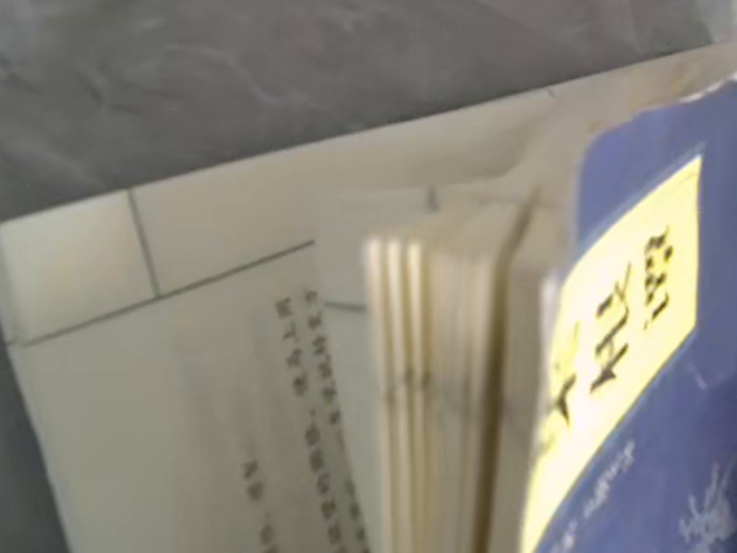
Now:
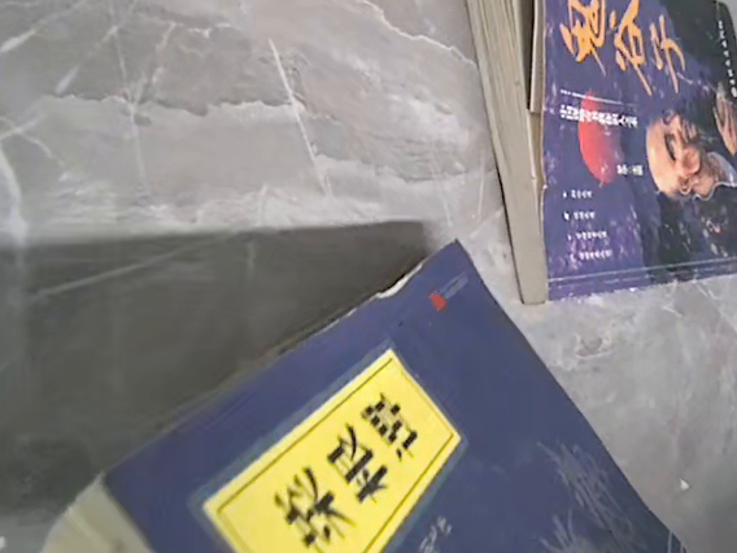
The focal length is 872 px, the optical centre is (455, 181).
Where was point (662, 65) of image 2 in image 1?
out of view
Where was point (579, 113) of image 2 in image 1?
out of view
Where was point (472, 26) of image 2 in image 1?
out of view
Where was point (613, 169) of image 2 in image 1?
out of view
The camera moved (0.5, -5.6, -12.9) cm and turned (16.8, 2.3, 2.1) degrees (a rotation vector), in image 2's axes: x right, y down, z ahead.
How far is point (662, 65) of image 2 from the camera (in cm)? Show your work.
In image 1: out of view, so can't triangulate
Depth: about 43.8 cm
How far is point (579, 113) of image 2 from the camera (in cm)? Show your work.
In image 1: out of view, so can't triangulate
Depth: about 37.2 cm
